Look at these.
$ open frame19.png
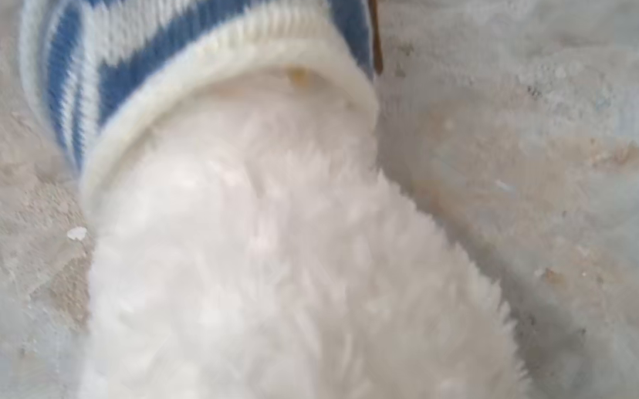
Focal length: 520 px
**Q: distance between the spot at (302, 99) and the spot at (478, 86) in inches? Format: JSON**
{"estimate_in": 6.4}

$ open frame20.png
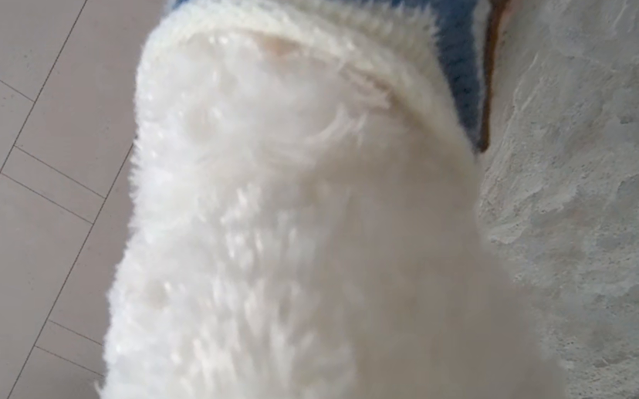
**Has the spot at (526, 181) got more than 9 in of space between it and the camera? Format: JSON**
{"estimate": true}

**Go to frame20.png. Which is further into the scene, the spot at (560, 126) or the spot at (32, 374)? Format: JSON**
{"estimate": "spot at (32, 374)"}

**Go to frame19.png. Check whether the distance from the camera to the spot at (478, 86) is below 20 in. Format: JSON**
{"estimate": true}

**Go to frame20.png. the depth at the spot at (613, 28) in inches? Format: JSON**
{"estimate_in": 22.4}

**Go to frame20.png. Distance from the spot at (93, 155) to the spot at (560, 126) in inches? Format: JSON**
{"estimate_in": 21.7}

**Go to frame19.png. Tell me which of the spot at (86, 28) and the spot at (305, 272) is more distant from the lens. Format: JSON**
{"estimate": "spot at (86, 28)"}

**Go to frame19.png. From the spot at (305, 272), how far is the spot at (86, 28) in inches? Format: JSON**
{"estimate_in": 2.8}

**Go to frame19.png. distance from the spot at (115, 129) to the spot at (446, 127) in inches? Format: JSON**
{"estimate_in": 6.8}

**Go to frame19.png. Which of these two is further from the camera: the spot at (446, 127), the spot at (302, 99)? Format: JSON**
{"estimate": "spot at (446, 127)"}

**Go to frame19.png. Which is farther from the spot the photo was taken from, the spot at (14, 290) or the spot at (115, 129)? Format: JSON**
{"estimate": "spot at (14, 290)"}

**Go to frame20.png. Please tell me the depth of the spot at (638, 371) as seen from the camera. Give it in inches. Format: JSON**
{"estimate_in": 14.8}

